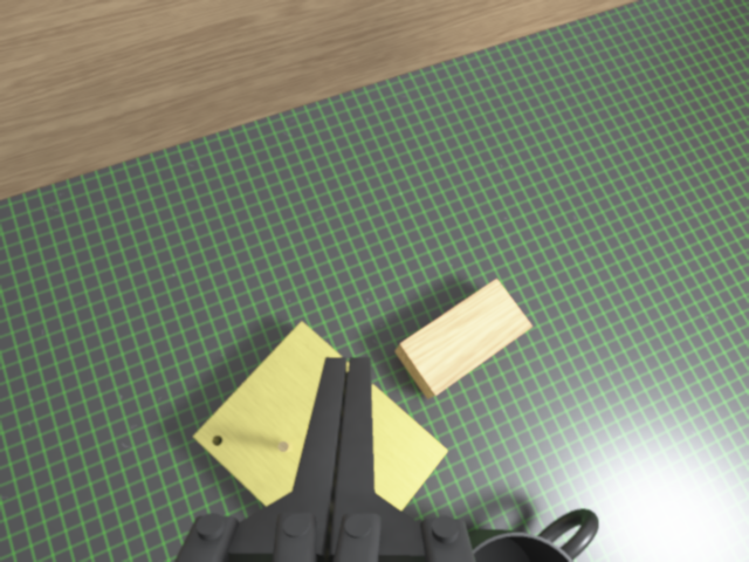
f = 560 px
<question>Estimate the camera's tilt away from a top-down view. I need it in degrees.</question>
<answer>18</answer>
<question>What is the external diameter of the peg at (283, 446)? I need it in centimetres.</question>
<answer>0.6</answer>
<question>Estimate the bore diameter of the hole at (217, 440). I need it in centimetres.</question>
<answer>0.7</answer>
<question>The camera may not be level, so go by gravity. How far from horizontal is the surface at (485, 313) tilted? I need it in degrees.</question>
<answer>0</answer>
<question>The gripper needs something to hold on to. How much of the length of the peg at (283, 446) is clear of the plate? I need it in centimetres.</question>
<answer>5.1</answer>
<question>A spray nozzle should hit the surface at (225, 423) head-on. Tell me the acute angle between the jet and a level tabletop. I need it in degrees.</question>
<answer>90</answer>
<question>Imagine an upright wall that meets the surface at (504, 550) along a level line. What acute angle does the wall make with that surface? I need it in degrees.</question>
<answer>90</answer>
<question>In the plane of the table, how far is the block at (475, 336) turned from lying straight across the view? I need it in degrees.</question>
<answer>34</answer>
